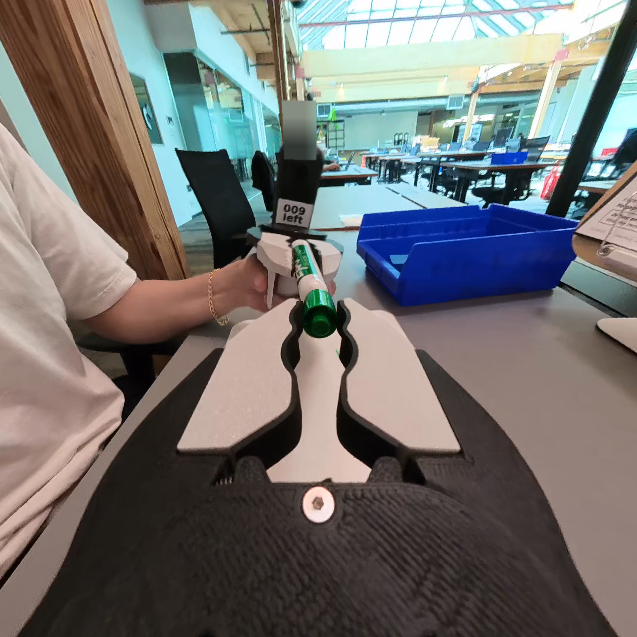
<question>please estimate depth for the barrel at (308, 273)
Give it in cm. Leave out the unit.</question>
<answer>16.5</answer>
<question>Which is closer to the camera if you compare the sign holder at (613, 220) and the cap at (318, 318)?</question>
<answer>cap</answer>
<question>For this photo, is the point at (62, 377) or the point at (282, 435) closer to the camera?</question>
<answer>point at (282, 435)</answer>
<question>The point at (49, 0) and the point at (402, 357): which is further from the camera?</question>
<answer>point at (49, 0)</answer>
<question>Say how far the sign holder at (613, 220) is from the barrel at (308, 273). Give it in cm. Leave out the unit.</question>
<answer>37.0</answer>
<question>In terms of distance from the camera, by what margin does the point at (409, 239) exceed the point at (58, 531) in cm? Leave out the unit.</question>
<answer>37.6</answer>
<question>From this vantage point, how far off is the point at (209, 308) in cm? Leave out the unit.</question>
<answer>36.3</answer>
